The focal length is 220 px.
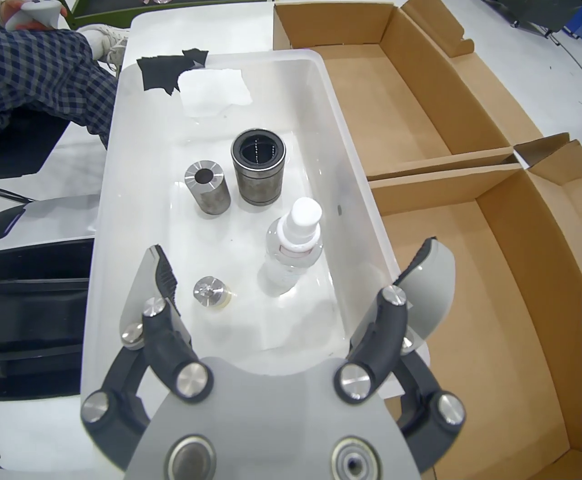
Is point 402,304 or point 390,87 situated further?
point 390,87

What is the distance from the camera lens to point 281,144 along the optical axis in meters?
0.206

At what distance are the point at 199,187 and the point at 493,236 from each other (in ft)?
1.171

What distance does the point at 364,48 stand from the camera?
0.377 metres

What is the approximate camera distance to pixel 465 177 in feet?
0.694

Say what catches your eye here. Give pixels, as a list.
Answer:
- bottle (298, 227)

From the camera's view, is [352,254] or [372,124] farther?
[372,124]

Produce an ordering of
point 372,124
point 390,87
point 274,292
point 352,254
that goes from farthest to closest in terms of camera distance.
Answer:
1. point 390,87
2. point 372,124
3. point 274,292
4. point 352,254

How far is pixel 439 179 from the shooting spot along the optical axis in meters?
0.205

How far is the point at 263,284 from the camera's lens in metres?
0.232

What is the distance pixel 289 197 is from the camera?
26.9cm

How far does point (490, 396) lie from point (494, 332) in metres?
0.065

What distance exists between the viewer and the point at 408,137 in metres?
0.308

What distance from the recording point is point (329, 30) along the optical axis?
0.350m

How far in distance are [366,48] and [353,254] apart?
0.412 meters

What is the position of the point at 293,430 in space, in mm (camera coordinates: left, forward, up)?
(-3, 48, -47)

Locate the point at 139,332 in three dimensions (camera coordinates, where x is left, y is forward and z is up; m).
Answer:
(0.054, 0.081, -0.039)

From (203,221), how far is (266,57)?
0.184 meters
